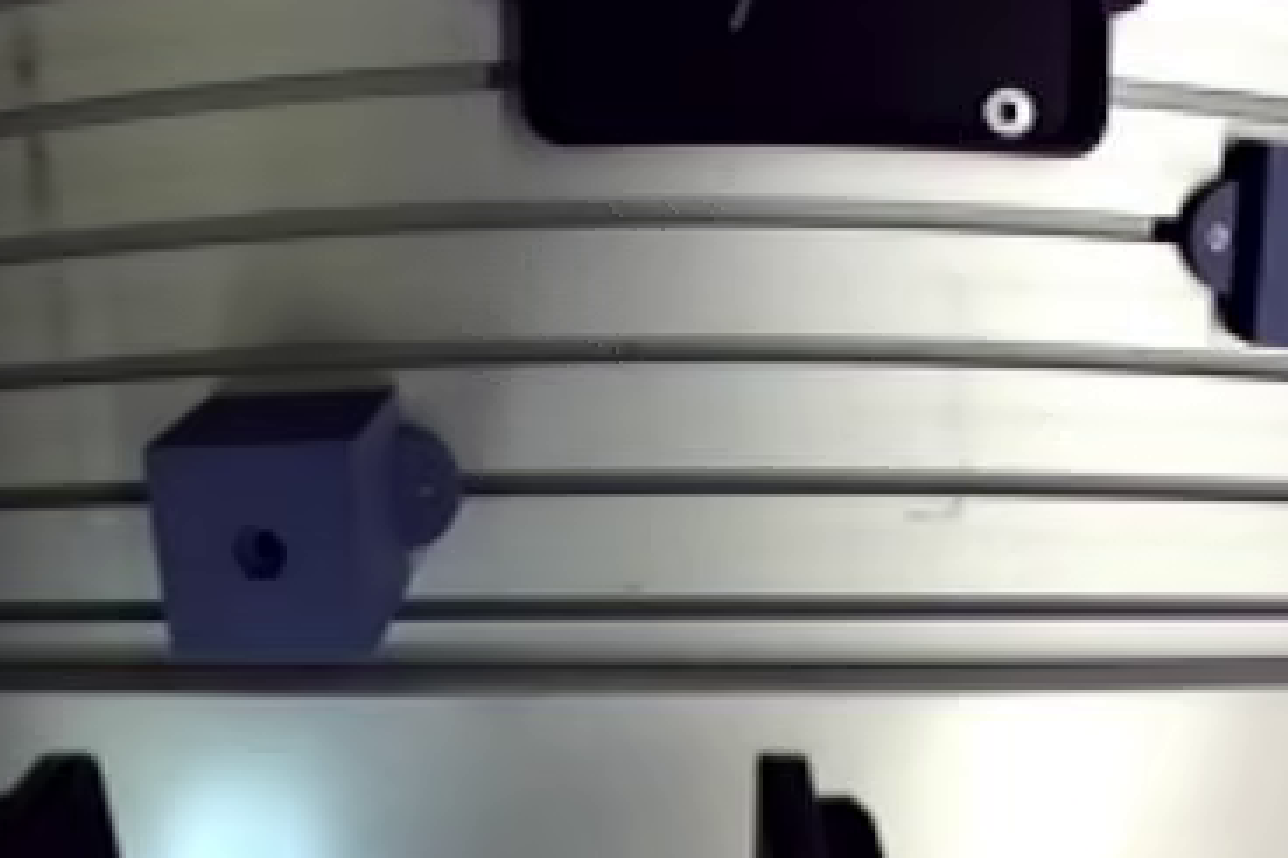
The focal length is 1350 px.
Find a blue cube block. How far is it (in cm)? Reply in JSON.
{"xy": [299, 485], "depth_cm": 42.1}
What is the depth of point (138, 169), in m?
0.446
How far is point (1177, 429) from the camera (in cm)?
48.4
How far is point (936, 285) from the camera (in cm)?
46.4
